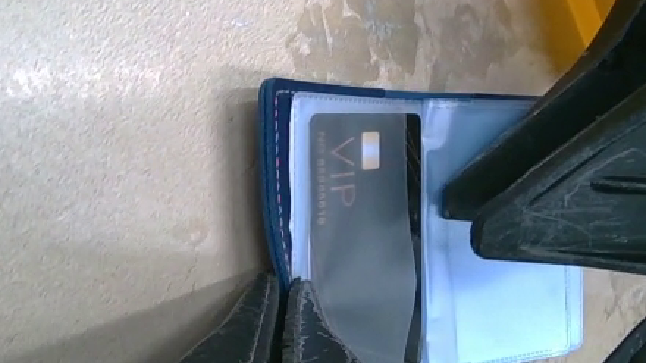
Is the arm lined up on the grey credit card marked VIP at (x=361, y=155), give or take 1 centimetre? True or false?
Answer:
False.
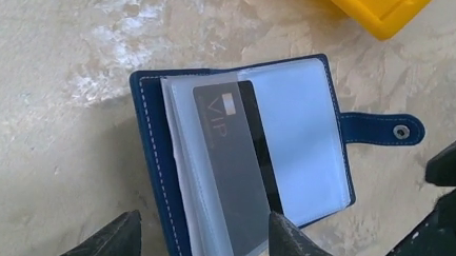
Is the arm lined up on the grey credit card marked VIP at (x=241, y=191), give or take 3.1 centimetres? True or false?
Answer:
False.
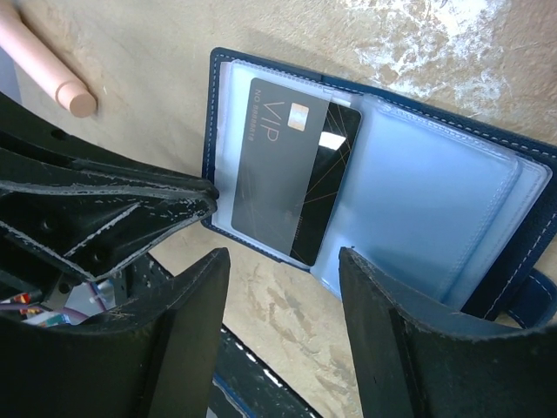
Is the arm lined up on the dark credit card at (x=298, y=135), give or take 1 centimetre? True or false?
Answer:
False.
